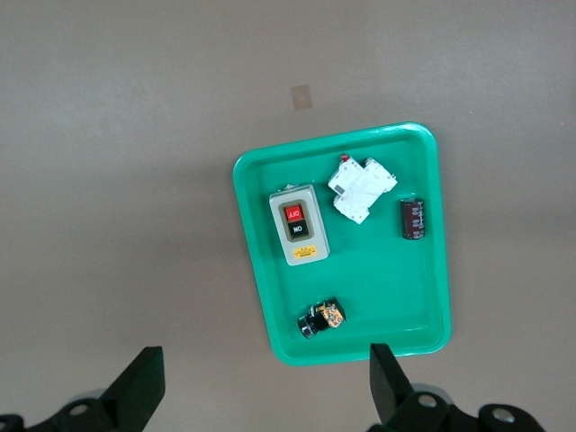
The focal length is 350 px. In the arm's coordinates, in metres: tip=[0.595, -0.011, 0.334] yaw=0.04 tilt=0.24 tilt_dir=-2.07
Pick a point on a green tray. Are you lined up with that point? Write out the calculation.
Green tray: at (389, 279)
Going straight down, the gripper lands at: (310, 203)
Offset right in the image ≈ 0.110 m
Offset up in the image ≈ -0.125 m
Image right, in the arm's axes = (cos(yaw), sin(yaw)) = (cos(0.04), sin(0.04)) = (0.999, 0.040)
Image up, in the arm's axes = (-sin(yaw), cos(yaw)) = (-0.040, 0.999)
Move = offset right × image right + offset up × image up = 0.110 × (0.999, 0.040) + (-0.125) × (-0.040, 0.999) = (0.115, -0.120) m
New position = tip + move = (0.595, -0.011) + (0.115, -0.120) = (0.710, -0.131) m
Length of the move = √(0.115² + (-0.120)²) = 0.166 m
Lined up (within 0.02 m)? 0.166 ≥ 0.02, so no
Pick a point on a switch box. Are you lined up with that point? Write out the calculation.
Switch box: at (294, 207)
Going straight down, the gripper lands at: (310, 203)
Offset right in the image ≈ -0.019 m
Offset up in the image ≈ -0.004 m
Image right, in the arm's axes = (cos(yaw), sin(yaw)) = (cos(0.04), sin(0.04)) = (0.999, 0.040)
Image up, in the arm's axes = (-sin(yaw), cos(yaw)) = (-0.040, 0.999)
Move = offset right × image right + offset up × image up = -0.019 × (0.999, 0.040) + (-0.004) × (-0.040, 0.999) = (-0.019, -0.005) m
New position = tip + move = (0.595, -0.011) + (-0.019, -0.005) = (0.576, -0.016) m
Length of the move = √((-0.019)² + (-0.005)²) = 0.01965 m
Lined up (within 0.02 m)? 0.01965 < 0.02, so yes
